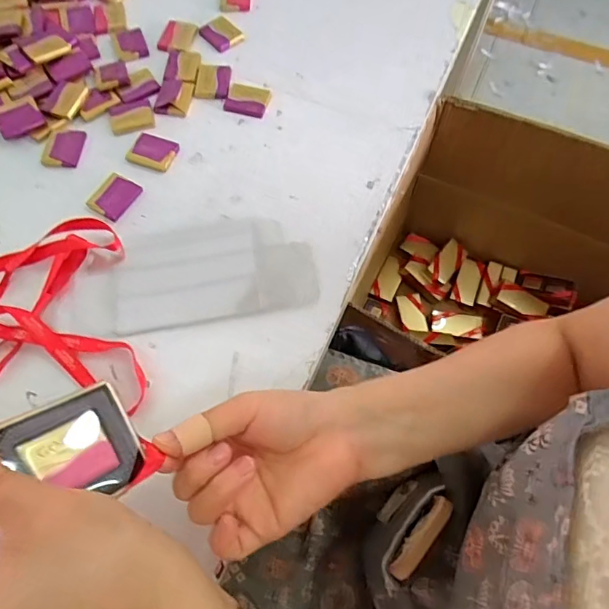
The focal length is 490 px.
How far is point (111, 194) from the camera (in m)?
0.424
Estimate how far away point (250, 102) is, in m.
0.466
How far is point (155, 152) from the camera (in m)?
0.444
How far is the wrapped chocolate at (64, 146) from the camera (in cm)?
45.1
